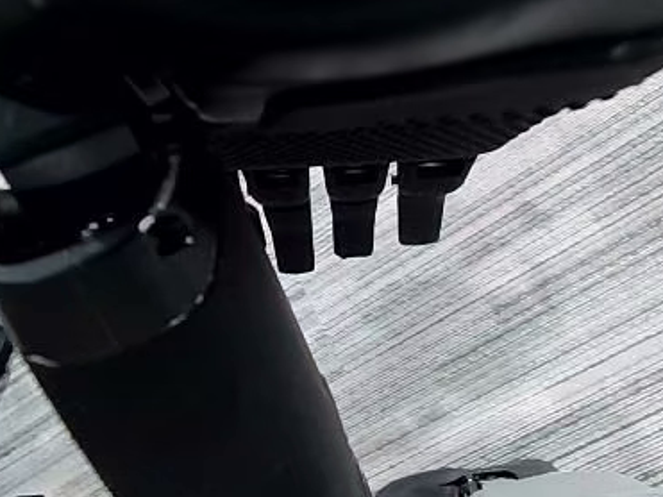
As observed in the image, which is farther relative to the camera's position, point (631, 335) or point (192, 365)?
point (631, 335)

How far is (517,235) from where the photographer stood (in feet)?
2.17

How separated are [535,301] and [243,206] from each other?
24.35 inches

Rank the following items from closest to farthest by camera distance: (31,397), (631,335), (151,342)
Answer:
(151,342)
(631,335)
(31,397)

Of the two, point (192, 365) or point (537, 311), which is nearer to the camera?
point (192, 365)

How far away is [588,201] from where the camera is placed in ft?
2.15

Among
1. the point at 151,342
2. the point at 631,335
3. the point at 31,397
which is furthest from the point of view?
the point at 31,397

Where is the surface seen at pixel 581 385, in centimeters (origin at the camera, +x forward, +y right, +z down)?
(59.5, 27.0, 15.0)

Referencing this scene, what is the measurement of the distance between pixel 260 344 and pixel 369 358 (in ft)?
2.01

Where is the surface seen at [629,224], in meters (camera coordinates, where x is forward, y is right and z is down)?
(0.635, 0.331, -0.024)

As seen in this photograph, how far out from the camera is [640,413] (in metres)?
0.57

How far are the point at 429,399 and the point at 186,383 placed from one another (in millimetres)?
605

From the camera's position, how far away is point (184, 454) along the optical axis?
65 millimetres

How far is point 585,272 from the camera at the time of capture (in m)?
0.63

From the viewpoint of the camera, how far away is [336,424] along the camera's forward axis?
8.5cm

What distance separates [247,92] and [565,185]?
680 millimetres

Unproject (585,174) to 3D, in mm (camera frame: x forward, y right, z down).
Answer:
(665, 293, -83)

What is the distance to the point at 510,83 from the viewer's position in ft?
0.18

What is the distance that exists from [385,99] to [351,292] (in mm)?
647

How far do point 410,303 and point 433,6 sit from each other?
63.7 cm

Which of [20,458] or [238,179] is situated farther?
[20,458]

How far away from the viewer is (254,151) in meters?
0.07

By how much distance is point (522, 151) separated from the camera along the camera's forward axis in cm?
69.2
